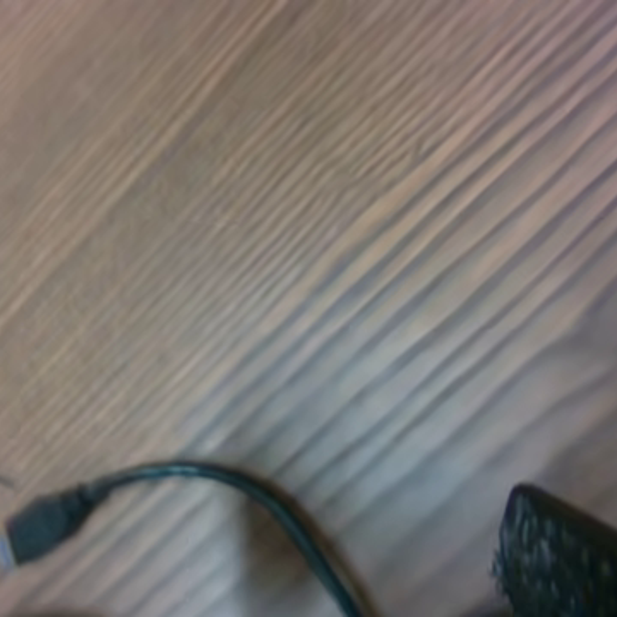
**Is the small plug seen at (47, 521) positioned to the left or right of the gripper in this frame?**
Left

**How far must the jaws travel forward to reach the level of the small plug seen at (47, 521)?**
7.0 centimetres

